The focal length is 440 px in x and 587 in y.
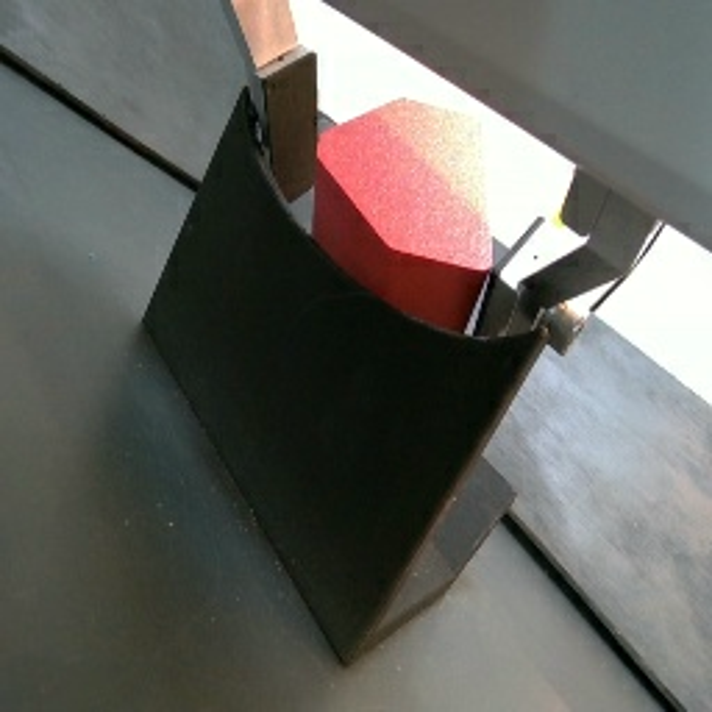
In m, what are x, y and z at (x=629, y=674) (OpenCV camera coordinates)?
(0.161, 0.135, 0.247)

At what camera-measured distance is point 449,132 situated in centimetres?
13.9

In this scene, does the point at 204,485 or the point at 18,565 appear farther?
the point at 204,485

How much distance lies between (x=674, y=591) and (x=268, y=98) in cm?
31.9

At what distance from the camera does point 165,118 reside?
15.79 inches

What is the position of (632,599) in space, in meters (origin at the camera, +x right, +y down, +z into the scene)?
(0.178, 0.113, 0.269)

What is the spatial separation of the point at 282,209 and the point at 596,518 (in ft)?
0.908

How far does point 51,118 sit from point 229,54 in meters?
0.244

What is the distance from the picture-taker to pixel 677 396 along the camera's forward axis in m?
0.358

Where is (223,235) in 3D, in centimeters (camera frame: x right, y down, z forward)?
(-4.2, -3.1, 14.6)

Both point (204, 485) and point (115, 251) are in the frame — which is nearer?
point (204, 485)

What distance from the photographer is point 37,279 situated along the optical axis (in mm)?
136

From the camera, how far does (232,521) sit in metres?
0.115

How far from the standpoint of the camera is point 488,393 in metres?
0.095

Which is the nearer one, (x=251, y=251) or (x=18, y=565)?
(x=18, y=565)

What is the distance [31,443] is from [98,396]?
26 mm

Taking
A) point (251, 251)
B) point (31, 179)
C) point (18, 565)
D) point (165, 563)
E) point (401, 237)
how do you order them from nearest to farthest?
point (18, 565)
point (165, 563)
point (401, 237)
point (251, 251)
point (31, 179)

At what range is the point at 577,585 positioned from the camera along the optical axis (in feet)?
0.898

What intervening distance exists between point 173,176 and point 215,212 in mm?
305

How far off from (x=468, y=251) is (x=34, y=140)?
0.785 ft

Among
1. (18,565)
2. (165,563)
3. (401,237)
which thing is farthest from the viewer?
(401,237)

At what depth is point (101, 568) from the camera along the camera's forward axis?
3.16 inches

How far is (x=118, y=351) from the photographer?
0.450ft
